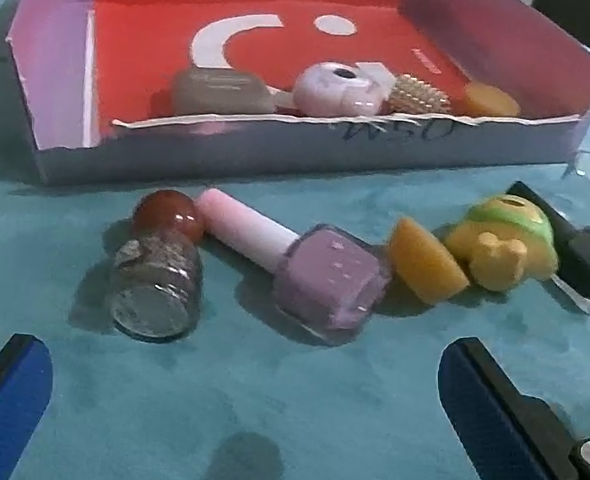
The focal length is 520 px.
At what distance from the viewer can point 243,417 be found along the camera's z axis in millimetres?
154

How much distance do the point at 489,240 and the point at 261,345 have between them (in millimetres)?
95

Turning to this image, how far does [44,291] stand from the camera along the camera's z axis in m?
0.17

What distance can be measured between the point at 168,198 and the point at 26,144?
3.70 inches

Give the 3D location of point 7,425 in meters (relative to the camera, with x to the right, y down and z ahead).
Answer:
(-0.053, 0.036, 0.083)

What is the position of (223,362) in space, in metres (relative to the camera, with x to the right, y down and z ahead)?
(-0.023, 0.040, 0.166)

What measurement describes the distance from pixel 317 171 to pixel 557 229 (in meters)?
0.12

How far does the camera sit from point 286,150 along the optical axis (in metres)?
0.22

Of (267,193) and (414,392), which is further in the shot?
(267,193)

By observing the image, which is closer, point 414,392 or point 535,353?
point 414,392

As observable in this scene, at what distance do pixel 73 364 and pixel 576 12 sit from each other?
5.046 ft

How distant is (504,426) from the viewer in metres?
0.08

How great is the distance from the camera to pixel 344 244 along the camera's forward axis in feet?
0.62

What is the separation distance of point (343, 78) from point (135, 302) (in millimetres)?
169

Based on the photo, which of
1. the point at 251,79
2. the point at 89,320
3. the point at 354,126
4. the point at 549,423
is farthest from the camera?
the point at 251,79

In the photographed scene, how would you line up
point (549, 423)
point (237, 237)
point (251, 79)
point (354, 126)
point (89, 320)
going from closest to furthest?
point (549, 423)
point (89, 320)
point (237, 237)
point (354, 126)
point (251, 79)

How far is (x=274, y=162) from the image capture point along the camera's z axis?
225 millimetres

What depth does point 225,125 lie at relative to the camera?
0.19 metres

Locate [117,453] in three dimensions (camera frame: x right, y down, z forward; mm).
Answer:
(-50, 63, 136)

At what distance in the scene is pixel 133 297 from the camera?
0.15 meters

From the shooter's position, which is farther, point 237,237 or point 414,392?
point 237,237

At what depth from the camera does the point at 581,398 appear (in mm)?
180

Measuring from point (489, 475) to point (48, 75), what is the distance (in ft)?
0.75
